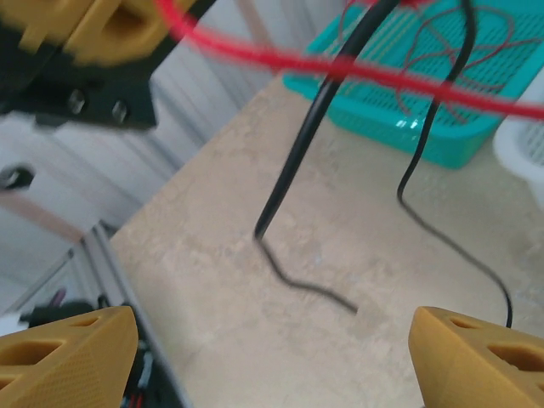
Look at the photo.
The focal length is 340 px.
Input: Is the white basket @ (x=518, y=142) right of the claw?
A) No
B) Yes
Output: B) Yes
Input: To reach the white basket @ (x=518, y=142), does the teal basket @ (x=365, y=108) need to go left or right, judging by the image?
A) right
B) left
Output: A) right
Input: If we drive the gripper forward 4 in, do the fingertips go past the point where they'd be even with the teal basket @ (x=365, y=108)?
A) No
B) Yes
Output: A) No
